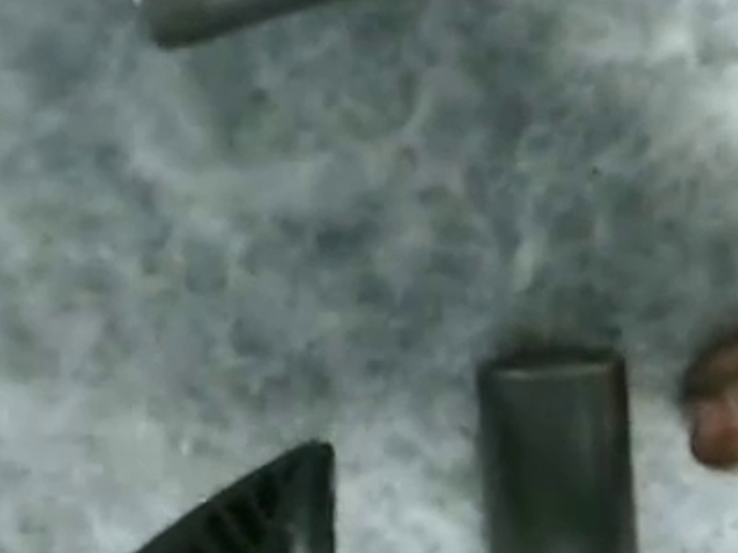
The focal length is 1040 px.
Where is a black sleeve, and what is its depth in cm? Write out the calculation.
Position in the image: (558, 505)
Endpoints: (483, 510), (635, 500)
Apparent size = sqrt((635 - 483)**2 + (510 - 500)**2) = 152 px
Physical size ~ 1.7 cm
Distance from the camera = focal length * physical size / apparent size = 1040 * 1.7 / 152 = 11.6 cm
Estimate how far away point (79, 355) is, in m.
0.13
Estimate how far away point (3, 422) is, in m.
0.13
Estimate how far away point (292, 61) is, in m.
0.13
